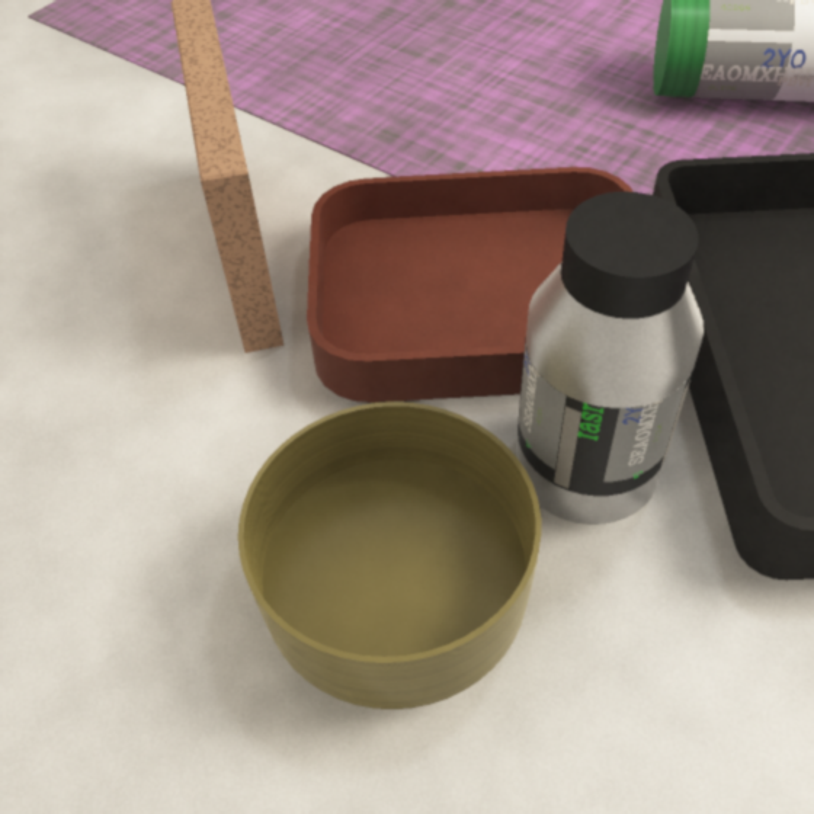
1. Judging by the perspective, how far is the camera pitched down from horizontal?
51°.
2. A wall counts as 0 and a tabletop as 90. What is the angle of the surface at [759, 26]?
47°.
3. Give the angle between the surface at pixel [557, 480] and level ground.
89°.
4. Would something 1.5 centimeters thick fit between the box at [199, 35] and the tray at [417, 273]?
No.
